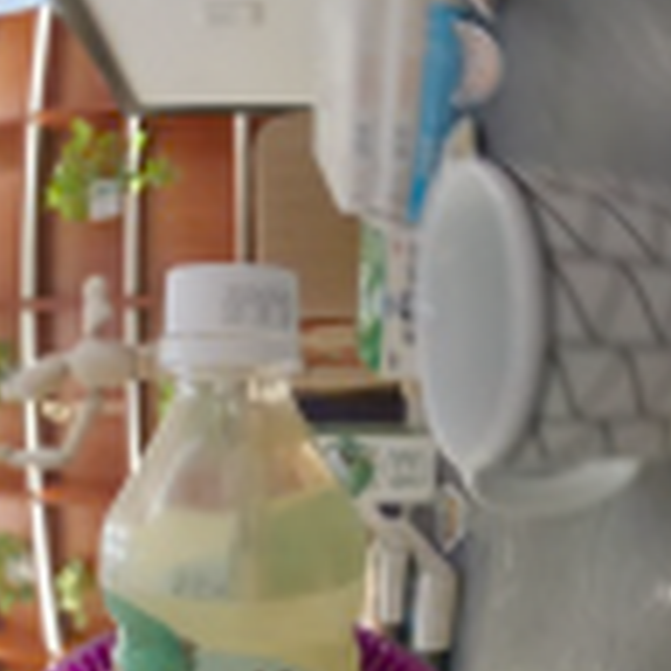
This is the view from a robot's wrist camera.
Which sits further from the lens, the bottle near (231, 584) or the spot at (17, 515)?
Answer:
spot at (17, 515)
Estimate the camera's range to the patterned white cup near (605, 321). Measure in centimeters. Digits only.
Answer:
11.9
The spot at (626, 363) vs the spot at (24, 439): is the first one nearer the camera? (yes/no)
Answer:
Yes
